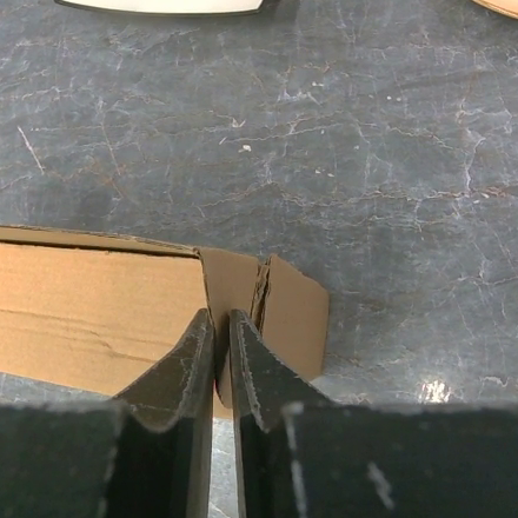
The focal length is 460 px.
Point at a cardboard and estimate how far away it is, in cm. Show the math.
Pixel: (67, 307)
Endpoints: (78, 388), (94, 233)
Apparent size = √((94 - 78)² + (388 - 233)²) = 156 px
Actual size ≈ 6.6 cm
Distance from the camera = focal length · actual size / apparent size = 460 · 6.6 / 156 = 19.5 cm
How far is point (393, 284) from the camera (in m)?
0.330
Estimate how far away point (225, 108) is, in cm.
39.7
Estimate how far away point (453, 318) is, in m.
0.313
